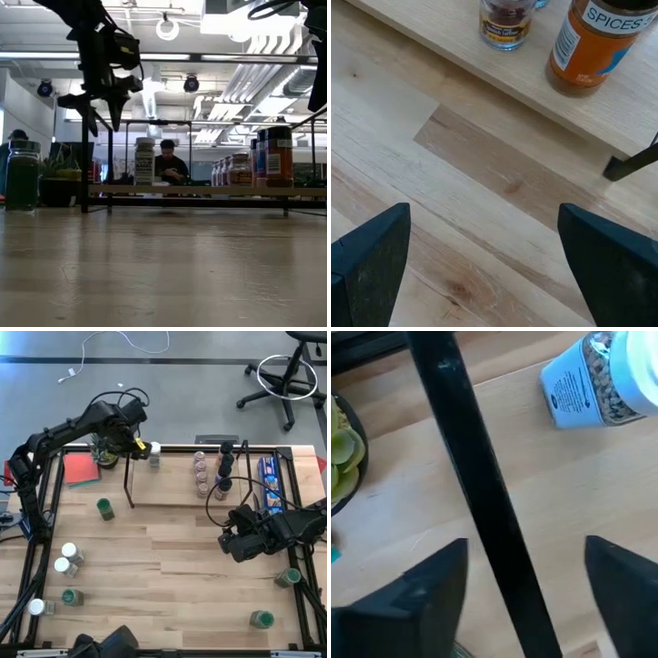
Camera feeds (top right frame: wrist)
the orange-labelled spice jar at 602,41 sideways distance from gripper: Right 0.07 m
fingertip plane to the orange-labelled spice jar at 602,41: 0.08 m
